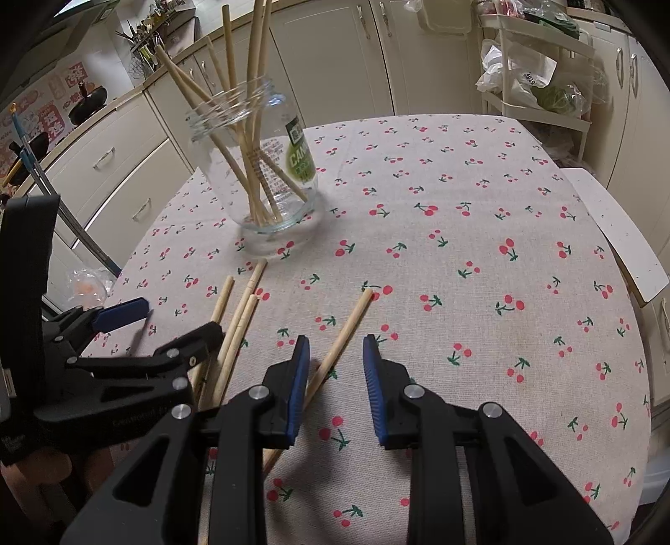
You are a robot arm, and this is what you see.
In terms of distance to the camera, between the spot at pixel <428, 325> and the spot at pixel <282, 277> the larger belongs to the spot at pixel <282, 277>.
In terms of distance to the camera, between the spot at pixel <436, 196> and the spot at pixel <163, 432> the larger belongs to the spot at pixel <436, 196>.
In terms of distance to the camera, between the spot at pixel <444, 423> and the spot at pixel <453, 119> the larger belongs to the spot at pixel <453, 119>.
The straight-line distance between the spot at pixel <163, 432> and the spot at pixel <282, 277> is 0.129 m.
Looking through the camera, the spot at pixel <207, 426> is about 0.065 m away.
